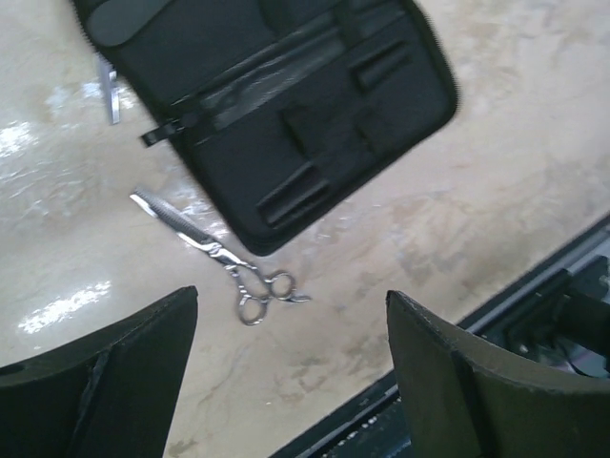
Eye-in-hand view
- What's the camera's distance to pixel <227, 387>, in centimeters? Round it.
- ~32 cm
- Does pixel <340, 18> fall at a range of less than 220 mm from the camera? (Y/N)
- N
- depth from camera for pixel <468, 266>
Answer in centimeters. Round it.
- ~41 cm
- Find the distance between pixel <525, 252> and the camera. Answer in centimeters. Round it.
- ~45 cm
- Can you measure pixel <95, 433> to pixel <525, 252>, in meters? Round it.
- ~0.48 m
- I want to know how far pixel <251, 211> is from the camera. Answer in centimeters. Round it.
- ~27 cm
